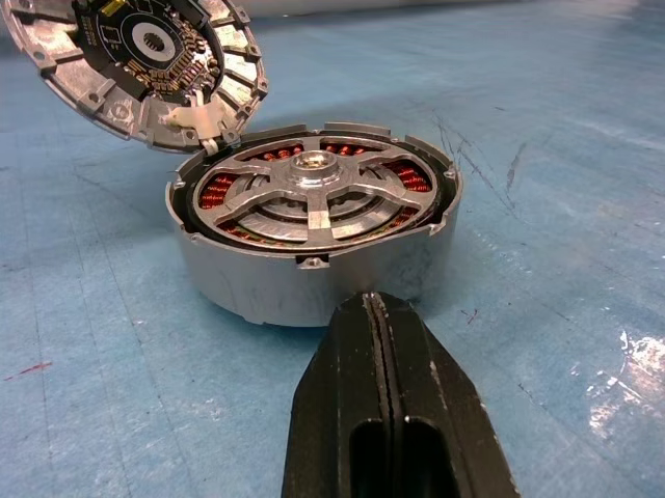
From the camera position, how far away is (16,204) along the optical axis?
18.7cm

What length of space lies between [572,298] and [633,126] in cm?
19.4

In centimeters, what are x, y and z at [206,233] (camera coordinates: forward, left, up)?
(11.6, 3.6, 0.5)

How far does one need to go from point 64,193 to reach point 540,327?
212 millimetres

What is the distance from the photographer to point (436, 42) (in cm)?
46.8

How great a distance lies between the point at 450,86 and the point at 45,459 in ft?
1.114

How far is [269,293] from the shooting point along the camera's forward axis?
0.105 m

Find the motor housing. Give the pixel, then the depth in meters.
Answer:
[312, 285], 0.103 meters

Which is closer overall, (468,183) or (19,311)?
(19,311)

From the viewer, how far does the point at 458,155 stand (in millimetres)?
227

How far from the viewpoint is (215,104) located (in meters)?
0.163

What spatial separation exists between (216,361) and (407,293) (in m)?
0.058

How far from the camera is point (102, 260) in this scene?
0.507 feet

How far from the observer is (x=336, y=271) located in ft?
0.333

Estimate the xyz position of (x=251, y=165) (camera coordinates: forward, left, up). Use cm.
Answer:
(13.6, 2.7, 2.9)

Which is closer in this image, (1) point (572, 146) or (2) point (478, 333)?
(2) point (478, 333)

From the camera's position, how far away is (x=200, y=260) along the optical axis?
0.111 meters

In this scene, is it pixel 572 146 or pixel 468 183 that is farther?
pixel 572 146
